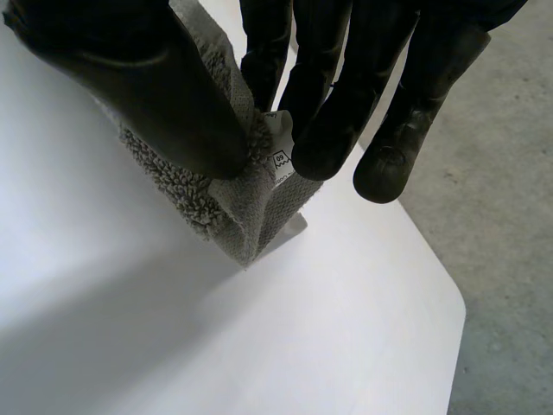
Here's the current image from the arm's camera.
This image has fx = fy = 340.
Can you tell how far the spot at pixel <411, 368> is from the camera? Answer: 437 millimeters
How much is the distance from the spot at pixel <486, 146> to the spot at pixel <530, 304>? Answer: 306 millimeters
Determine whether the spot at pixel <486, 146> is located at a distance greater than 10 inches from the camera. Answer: Yes
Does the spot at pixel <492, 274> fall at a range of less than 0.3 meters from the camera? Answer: No
